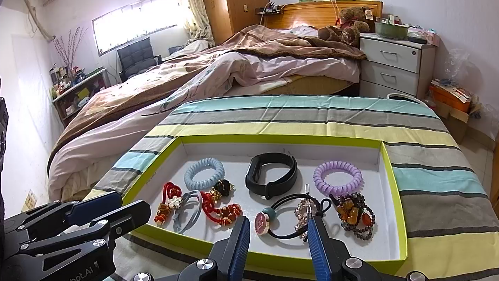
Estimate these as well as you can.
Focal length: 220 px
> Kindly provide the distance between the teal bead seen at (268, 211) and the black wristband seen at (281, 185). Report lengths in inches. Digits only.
1.3
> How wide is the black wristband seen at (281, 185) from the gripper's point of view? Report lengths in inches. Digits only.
2.1
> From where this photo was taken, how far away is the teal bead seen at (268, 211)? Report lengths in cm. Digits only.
19.6
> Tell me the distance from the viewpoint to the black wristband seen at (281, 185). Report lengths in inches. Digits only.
8.5
